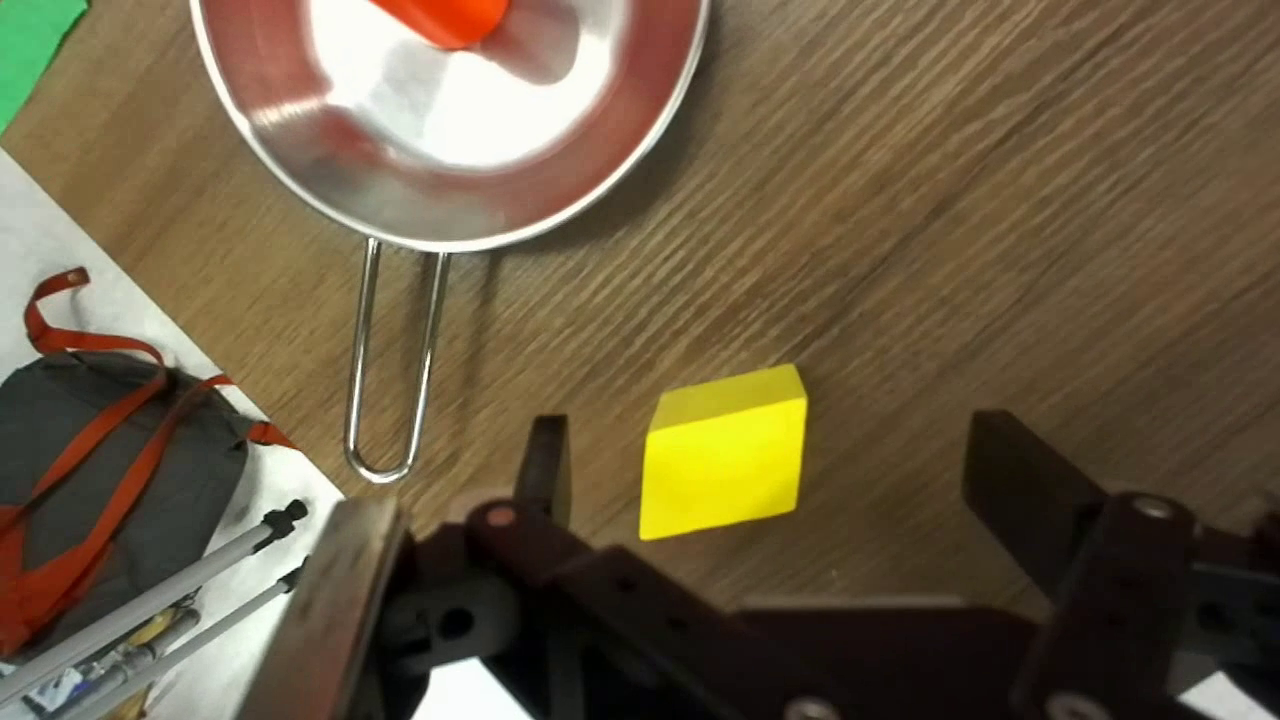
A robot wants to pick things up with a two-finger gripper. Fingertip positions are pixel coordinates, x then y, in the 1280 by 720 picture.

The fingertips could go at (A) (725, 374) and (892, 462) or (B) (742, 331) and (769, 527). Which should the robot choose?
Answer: B

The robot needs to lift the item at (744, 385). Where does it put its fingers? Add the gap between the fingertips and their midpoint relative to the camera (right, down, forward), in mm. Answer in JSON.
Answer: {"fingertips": [[706, 346], [746, 525]], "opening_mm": 54, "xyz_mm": [24, 22, 211]}

